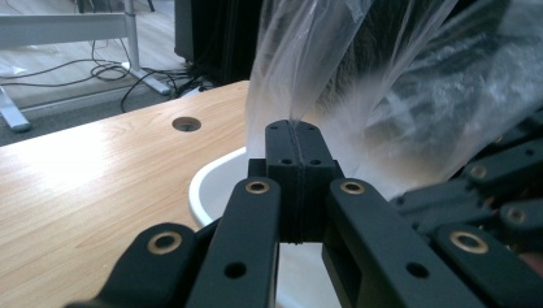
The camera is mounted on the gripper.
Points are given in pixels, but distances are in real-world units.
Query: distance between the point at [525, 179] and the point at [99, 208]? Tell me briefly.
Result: Roughly 37 centimeters in a straight line.
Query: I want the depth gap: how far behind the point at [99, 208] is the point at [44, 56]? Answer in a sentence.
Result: It's 156 centimeters deeper.
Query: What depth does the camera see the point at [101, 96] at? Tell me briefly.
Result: Estimated at 165 centimeters.
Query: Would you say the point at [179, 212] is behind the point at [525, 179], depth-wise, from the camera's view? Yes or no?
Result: yes
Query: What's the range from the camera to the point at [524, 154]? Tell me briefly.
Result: Approximately 11 centimeters.
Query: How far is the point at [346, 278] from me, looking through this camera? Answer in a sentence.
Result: I'd estimate 7 centimeters.
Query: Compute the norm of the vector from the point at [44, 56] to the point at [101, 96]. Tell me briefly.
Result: About 66 centimeters.
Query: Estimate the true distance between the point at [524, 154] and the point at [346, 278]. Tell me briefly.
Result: Looks like 10 centimeters.
